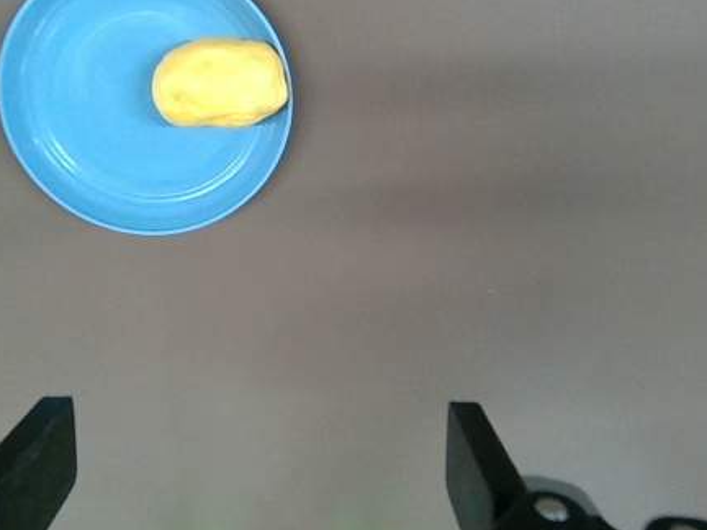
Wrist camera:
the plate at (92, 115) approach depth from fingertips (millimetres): 299
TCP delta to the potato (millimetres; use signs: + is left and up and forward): 43, 94, 263
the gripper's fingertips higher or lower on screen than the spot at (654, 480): higher
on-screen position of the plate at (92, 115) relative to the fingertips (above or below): above
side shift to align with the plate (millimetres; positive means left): 140
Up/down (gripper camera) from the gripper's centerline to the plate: up
